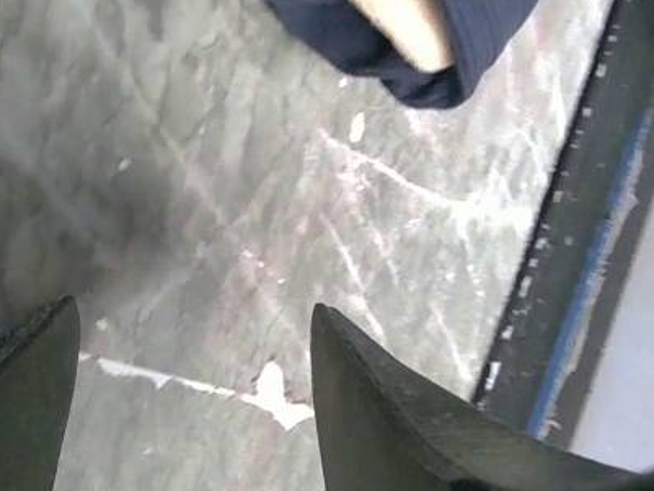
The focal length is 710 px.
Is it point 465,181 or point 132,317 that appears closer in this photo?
point 132,317

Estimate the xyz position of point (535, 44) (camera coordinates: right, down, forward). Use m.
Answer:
(0.079, -0.078, 0.284)

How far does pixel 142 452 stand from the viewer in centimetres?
17.3

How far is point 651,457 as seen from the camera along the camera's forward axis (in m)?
0.549

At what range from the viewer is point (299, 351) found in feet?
0.698

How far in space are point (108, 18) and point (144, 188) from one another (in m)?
0.038

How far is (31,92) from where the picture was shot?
0.130 metres

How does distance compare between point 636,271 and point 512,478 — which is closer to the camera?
point 512,478

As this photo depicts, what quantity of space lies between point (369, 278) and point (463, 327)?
0.239ft

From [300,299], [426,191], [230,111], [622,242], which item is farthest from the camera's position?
[622,242]

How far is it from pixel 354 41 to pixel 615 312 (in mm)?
294

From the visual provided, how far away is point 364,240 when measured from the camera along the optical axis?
0.226 m

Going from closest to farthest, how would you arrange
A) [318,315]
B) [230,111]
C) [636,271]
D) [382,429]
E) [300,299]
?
[382,429] < [318,315] < [230,111] < [300,299] < [636,271]

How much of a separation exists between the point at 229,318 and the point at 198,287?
16 mm

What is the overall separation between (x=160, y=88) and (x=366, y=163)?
8.1cm

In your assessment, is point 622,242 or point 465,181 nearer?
point 465,181

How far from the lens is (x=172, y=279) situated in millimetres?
168

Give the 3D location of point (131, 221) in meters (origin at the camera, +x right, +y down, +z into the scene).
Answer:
(-0.044, -0.006, 0.155)

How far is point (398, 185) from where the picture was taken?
234mm

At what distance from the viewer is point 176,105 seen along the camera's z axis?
0.158 metres

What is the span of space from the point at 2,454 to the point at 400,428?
5.4cm

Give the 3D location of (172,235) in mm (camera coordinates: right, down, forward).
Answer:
(-37, -2, 165)

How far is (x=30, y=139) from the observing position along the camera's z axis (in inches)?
5.19
